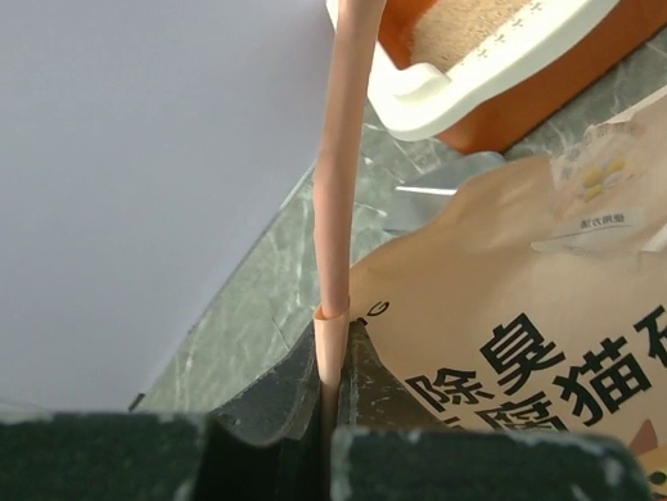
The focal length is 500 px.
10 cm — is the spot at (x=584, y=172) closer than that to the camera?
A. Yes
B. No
B.
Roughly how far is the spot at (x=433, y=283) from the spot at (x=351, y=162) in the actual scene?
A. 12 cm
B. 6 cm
B.
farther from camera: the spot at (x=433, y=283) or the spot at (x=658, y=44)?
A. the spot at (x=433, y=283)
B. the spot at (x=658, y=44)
B.
